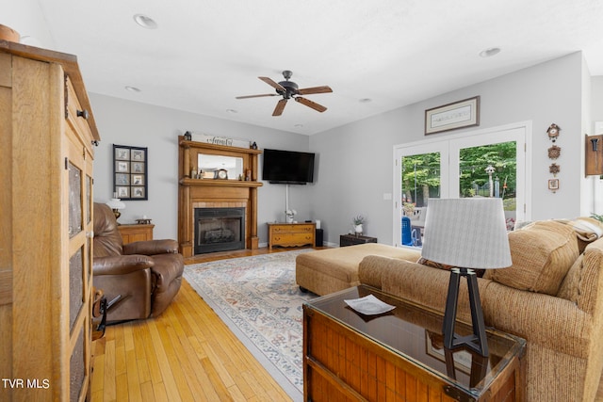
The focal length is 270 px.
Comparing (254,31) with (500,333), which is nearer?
(500,333)

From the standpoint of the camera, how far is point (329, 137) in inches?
253

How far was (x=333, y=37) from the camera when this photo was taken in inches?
108

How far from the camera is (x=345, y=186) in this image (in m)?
5.98

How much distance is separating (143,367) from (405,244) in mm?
4187

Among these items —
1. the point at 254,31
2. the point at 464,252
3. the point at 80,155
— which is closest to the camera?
the point at 464,252

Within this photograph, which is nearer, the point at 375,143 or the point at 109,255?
the point at 109,255

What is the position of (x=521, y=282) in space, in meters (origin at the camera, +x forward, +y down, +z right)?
(1.15, 0.35, 0.94)

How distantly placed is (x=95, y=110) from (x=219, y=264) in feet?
10.5

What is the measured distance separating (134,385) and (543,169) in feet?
14.8

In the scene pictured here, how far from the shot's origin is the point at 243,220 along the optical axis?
18.9 feet

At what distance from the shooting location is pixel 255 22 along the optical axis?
8.29ft

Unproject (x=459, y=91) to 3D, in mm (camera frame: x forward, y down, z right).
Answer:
(4016, -1631, 2355)

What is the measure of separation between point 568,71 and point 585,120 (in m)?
0.61

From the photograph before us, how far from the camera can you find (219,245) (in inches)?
215

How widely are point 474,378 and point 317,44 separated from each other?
3052 millimetres

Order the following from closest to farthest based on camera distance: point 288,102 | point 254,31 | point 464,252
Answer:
point 464,252
point 254,31
point 288,102

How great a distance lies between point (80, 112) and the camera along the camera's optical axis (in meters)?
1.02

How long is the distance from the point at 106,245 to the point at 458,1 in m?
3.98

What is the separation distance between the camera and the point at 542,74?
3.24 meters

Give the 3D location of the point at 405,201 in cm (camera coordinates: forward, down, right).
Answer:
(481, 0, 186)

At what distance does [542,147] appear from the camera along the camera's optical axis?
10.7 ft
